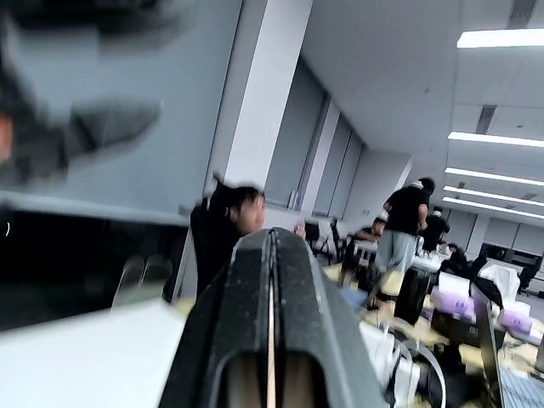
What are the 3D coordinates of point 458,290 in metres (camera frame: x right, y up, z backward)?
(0.703, -0.269, -0.973)

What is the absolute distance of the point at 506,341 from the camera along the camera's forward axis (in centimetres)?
98.8

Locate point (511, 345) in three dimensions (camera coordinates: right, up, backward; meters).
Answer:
(0.897, -0.475, -0.952)

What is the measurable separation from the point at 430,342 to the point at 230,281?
3.465 ft

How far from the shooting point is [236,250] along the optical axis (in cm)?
7.4

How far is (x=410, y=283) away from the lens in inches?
39.29

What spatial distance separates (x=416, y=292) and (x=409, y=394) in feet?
1.907

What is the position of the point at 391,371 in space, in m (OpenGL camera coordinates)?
(0.229, -0.294, -0.497)

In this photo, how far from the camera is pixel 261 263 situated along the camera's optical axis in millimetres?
69

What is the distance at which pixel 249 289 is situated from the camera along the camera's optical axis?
0.203 ft

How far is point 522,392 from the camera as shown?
0.623 m

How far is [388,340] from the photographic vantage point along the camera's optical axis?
0.541m

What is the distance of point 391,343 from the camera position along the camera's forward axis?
21.06 inches

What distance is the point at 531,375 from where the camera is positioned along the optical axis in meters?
0.742
